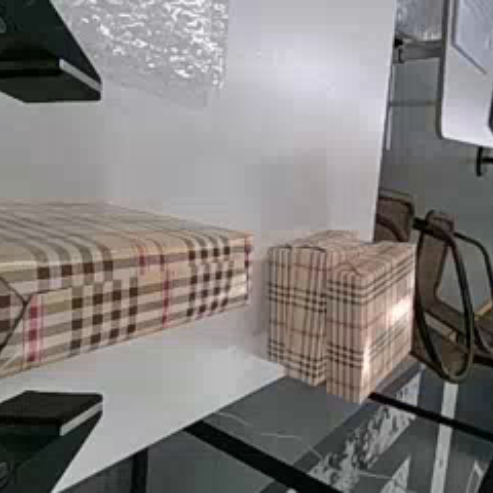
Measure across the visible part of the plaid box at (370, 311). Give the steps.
Actual size ≈ 11.3 cm
Endpoints: (370, 247), (370, 391)
Apparent size = 391 - 247 = 144 px
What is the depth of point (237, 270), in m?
0.18
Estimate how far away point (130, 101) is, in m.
0.24
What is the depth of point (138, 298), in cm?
13.8
